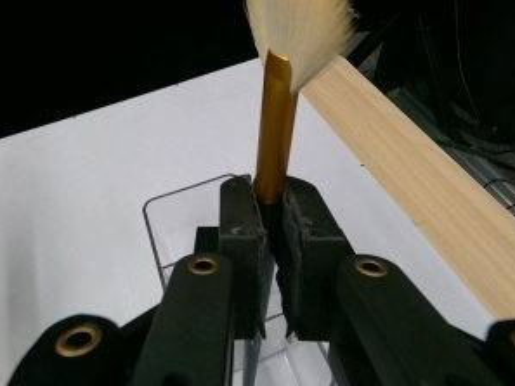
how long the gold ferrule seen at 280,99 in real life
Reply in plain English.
Best guess, 36 mm.
